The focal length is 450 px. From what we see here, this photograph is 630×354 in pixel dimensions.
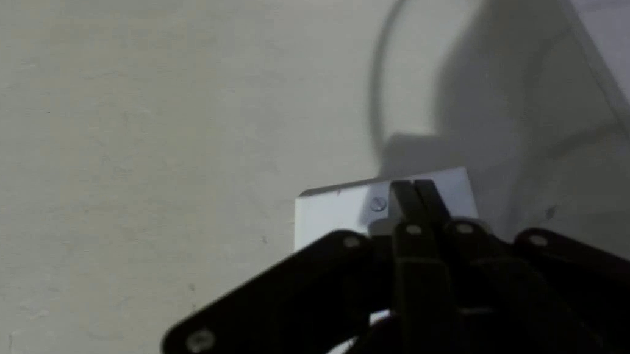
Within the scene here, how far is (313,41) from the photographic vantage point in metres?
0.279

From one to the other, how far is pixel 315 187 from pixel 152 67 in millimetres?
171

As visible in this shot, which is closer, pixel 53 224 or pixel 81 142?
pixel 53 224

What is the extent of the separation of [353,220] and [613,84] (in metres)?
0.133

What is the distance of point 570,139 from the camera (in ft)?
0.618

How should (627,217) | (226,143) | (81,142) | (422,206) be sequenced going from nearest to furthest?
(422,206) → (627,217) → (226,143) → (81,142)

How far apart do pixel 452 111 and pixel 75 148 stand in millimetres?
232

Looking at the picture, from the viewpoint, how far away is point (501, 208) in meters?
0.181

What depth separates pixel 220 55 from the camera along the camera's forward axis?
0.300m

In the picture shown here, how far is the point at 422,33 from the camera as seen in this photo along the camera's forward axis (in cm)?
25.3

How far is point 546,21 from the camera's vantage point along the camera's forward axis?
0.230 meters

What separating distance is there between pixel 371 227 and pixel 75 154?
0.205 meters

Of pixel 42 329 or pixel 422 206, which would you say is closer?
pixel 422 206

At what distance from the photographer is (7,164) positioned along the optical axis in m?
0.304

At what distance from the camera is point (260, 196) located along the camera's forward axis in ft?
0.735

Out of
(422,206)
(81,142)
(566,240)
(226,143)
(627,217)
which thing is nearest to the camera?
(566,240)

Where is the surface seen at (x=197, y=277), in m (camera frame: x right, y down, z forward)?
(-0.054, 0.046, 0.210)

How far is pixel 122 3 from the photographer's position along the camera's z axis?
382 millimetres

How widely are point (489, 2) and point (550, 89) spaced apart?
0.245ft

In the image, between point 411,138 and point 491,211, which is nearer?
point 491,211

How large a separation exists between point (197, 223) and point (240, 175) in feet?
0.106

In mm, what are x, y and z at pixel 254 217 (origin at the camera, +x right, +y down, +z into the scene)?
(-29, 20, 218)

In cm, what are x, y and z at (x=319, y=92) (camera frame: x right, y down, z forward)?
(0.3, -4.8, 25.2)
